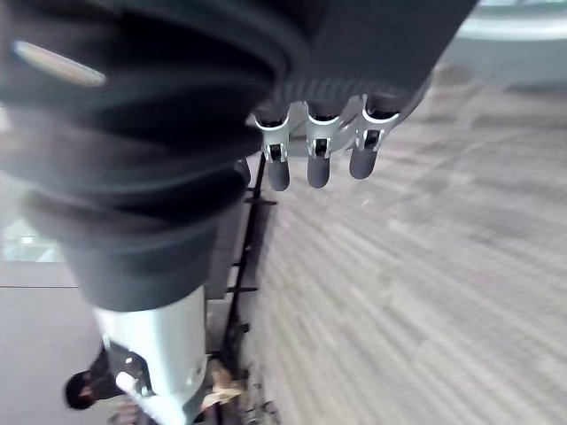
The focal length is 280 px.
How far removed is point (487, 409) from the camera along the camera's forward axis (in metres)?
0.609

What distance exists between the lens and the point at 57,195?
0.067 m

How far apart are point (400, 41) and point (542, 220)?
68.8 centimetres

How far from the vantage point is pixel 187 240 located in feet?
0.259

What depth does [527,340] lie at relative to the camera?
0.548 m

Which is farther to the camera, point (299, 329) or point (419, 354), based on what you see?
point (299, 329)

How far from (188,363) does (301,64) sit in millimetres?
124

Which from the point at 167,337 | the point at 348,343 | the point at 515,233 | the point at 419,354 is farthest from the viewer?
the point at 348,343

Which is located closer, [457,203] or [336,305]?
[457,203]

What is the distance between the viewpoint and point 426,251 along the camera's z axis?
77.7 cm

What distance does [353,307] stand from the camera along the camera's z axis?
1.052 metres

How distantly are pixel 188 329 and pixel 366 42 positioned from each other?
0.366 ft

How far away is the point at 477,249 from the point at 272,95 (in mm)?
759

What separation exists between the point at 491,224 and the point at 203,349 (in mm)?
724

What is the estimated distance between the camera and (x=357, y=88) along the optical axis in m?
0.073

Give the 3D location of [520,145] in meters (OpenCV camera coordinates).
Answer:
(0.520, -0.167, 0.580)

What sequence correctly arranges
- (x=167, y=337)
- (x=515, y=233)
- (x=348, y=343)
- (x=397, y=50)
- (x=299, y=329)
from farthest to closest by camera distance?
(x=299, y=329)
(x=348, y=343)
(x=515, y=233)
(x=167, y=337)
(x=397, y=50)

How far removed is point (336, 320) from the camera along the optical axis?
1.161m

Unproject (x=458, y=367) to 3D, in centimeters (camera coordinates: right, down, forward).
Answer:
(45.5, 34.3, 67.7)

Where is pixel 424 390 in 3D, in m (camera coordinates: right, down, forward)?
(0.416, 0.442, 0.755)

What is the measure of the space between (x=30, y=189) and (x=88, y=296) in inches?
1.66

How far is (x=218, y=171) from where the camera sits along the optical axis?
0.241 feet
